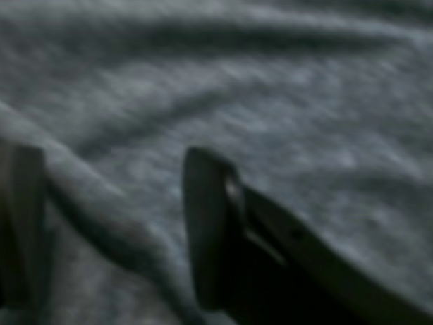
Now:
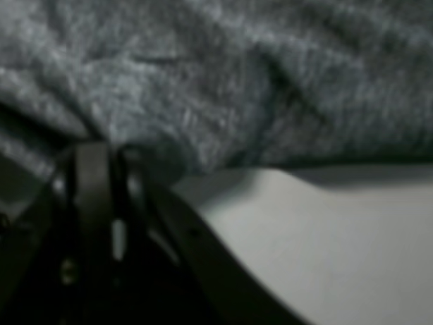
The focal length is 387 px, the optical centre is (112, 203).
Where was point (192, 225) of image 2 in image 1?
on the gripper
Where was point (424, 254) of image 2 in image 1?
out of view
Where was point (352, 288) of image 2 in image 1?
out of view
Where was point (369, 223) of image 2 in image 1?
out of view
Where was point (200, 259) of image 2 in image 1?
on the gripper
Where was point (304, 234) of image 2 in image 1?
out of view
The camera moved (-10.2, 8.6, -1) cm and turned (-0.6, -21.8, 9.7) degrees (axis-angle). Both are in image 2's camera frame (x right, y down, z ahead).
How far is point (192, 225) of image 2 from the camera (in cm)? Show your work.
Same point in image 1: it moves with the camera, so can't triangulate
Estimated depth ≈ 8.6 cm
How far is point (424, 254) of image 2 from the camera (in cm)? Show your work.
Same point in image 1: out of view, so can't triangulate
Estimated depth ≈ 13.6 cm
